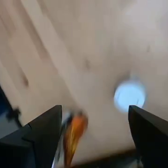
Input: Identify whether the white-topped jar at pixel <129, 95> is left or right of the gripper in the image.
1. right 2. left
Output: 1.
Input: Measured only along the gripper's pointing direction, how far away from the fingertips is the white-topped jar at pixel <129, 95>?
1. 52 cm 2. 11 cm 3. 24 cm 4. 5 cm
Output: 2.
